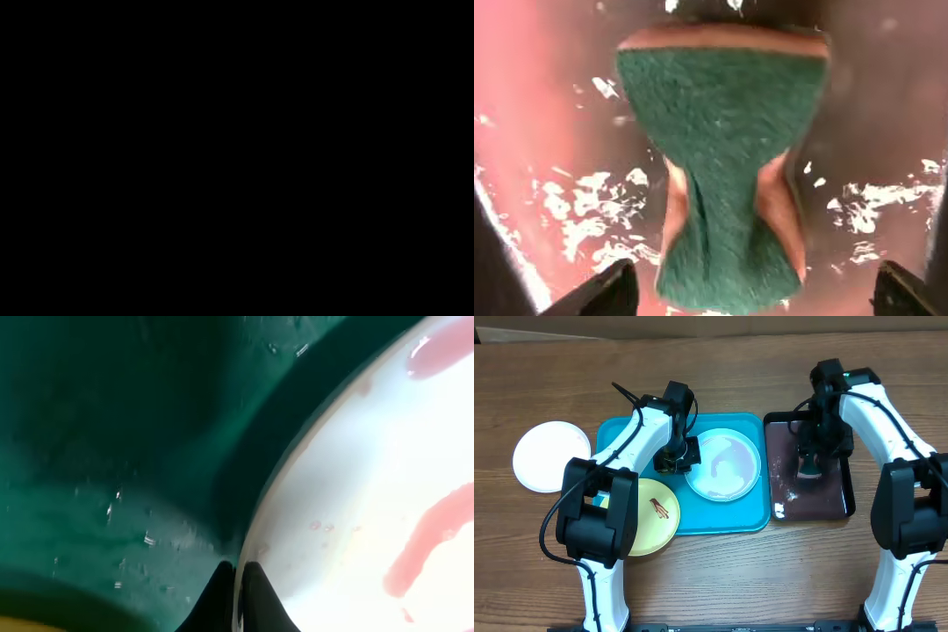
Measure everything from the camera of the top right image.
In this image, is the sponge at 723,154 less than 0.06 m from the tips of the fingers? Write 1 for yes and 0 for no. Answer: 1
